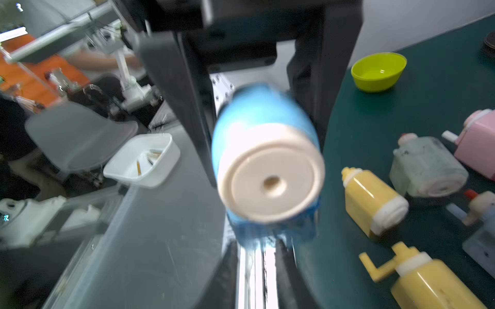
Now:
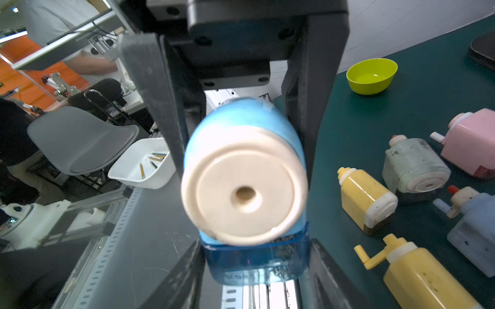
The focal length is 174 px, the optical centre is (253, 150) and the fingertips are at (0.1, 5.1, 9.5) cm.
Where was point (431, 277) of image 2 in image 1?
[450, 295]
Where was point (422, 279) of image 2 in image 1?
[439, 297]
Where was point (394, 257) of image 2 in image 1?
[405, 269]
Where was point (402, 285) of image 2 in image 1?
[415, 303]
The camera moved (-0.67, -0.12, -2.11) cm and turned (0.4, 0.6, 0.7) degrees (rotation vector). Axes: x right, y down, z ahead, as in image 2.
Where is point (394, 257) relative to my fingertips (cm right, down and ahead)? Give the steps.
In image 1: (405, 269)
Lens distortion: small
Without the rotation = (405, 269) rotated by (-0.4, -0.6, -0.7) degrees = (404, 268)
Shift in y = 268 - 257 = 11 px
Pixels from centre = 268 - 150 = 118 px
Depth = (focal length · move down - pixels from centre · move ahead) / shift = (174 · (-0.12) - 118 · (-2.11)) / 11 = (-20.88 - (-248.98)) / 11 = 228.1 / 11 = 20.7 cm
Right of the camera ≈ 16.7 cm
Down from the camera ≈ 11.9 cm
From the fingertips = (right, down, depth) - fingertips = (16.7, 11.9, 20.7) - (0.1, 5.1, 9.5) = (16.6, 6.8, 11.2) cm
Would the fingertips close on that exact spot? no
